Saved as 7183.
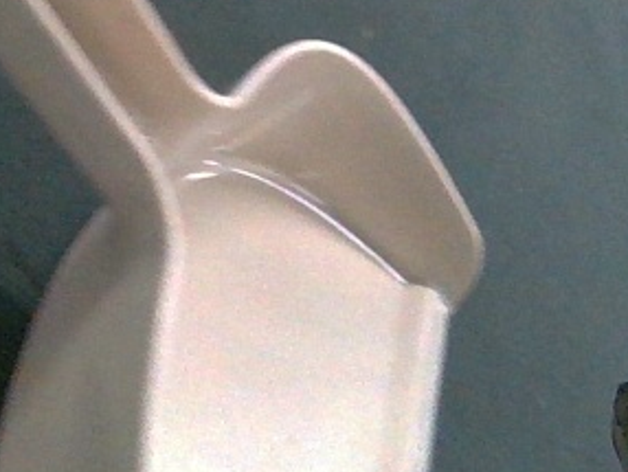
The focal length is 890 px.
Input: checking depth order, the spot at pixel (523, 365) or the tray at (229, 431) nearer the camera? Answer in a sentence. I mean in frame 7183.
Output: The tray at (229, 431) sits closer.
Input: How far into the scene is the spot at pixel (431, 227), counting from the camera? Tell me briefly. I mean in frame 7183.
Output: 32.7 cm or so.
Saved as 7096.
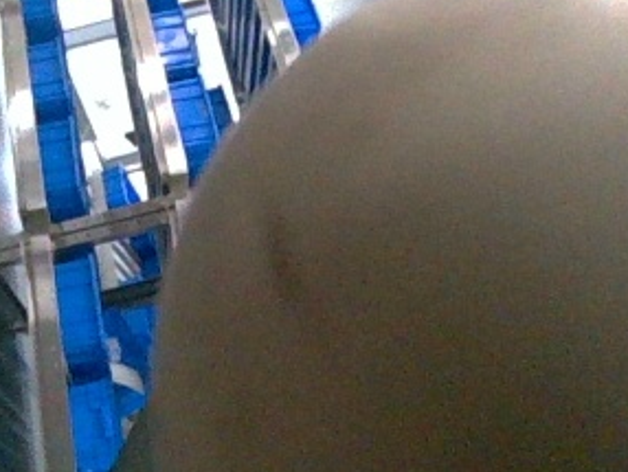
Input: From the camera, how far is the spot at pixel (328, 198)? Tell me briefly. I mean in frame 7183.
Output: Maybe 31.7 cm.
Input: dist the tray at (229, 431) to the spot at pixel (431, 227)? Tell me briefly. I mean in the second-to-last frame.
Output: Best guess: 11.6 cm.
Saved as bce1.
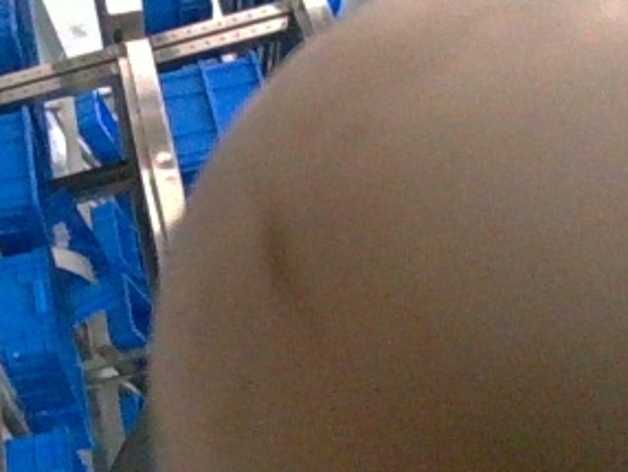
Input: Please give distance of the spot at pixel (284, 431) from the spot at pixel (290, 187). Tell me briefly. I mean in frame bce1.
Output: ~2.0 cm
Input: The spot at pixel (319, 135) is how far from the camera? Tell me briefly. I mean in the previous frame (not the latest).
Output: 7.0 cm or so.
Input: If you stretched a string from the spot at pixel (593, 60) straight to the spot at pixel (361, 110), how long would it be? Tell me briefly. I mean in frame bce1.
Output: Just about 1.8 cm.
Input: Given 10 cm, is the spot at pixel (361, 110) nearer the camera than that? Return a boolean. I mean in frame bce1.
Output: True
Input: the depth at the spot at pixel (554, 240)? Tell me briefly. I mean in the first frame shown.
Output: Roughly 50.8 cm from the viewpoint.
